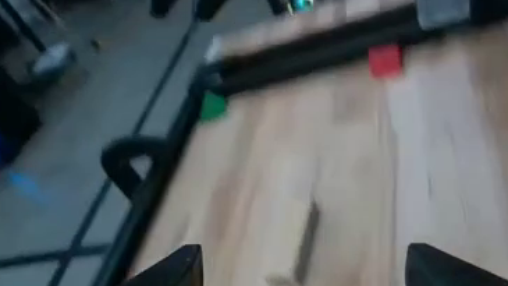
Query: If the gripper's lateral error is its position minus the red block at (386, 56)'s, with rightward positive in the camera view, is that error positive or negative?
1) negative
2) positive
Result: 1)
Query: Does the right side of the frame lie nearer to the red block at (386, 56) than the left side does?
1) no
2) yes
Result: 2)
